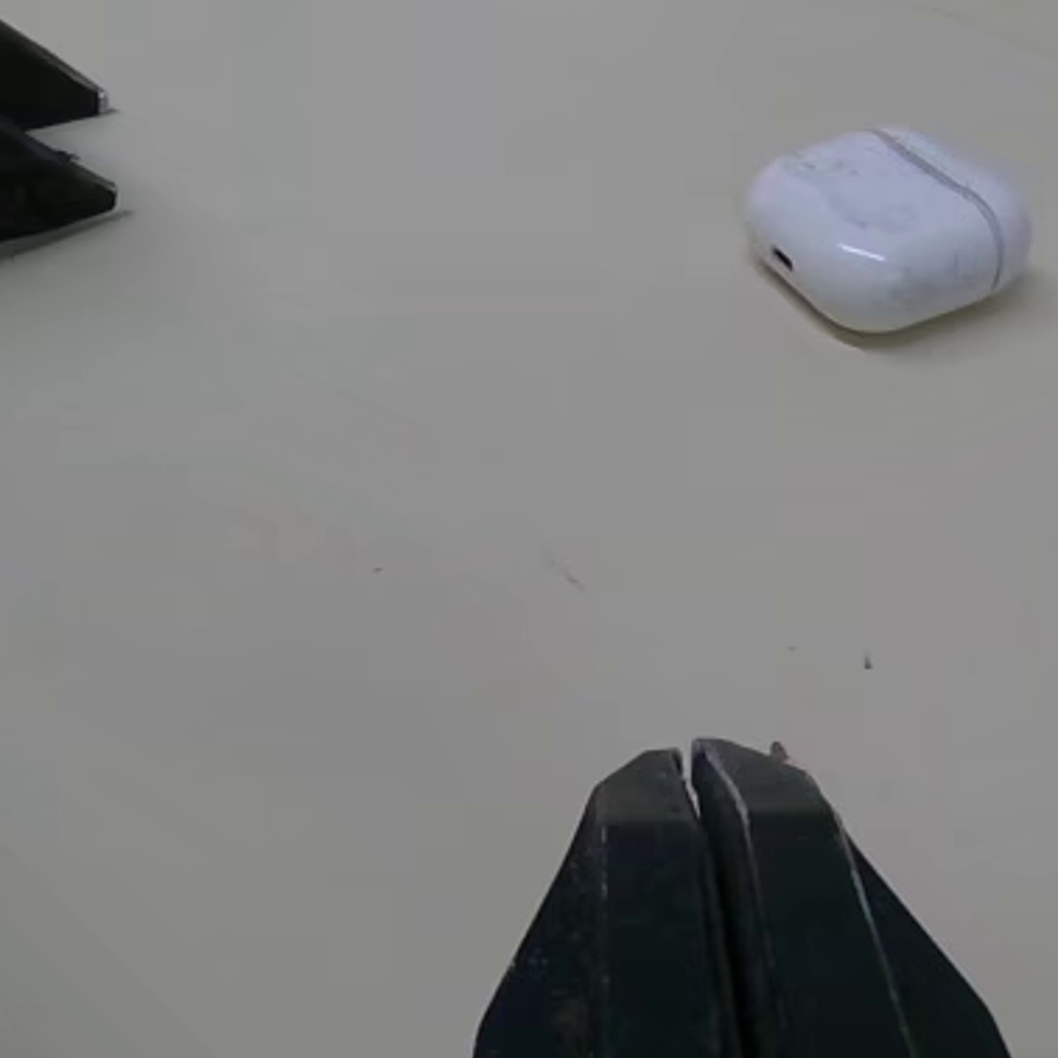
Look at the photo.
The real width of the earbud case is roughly 50 millimetres.
